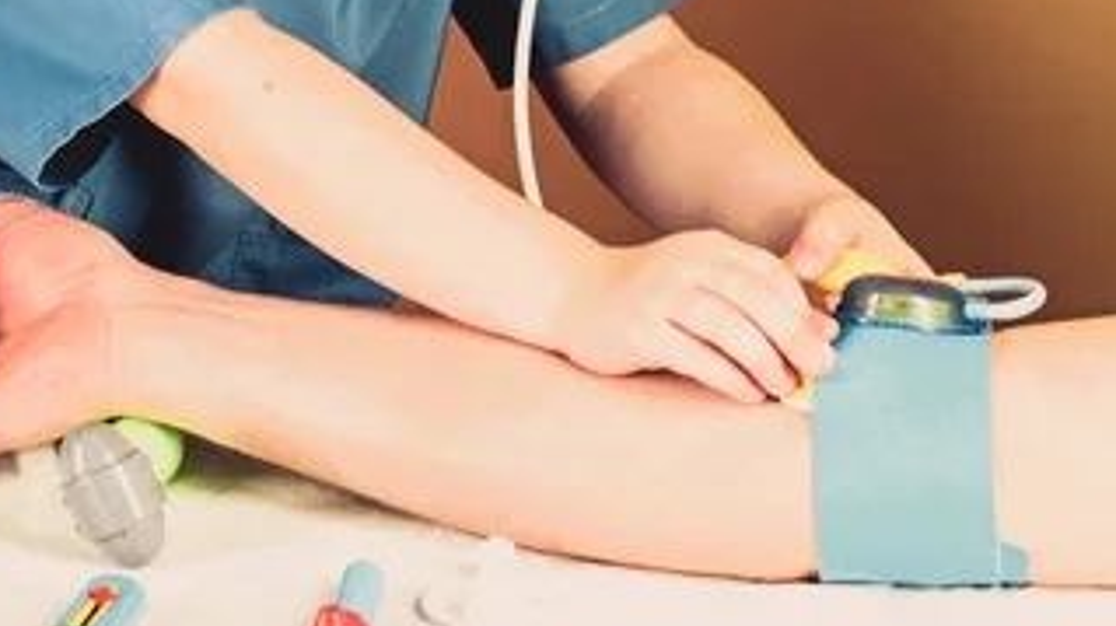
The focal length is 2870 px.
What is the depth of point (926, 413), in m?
0.916
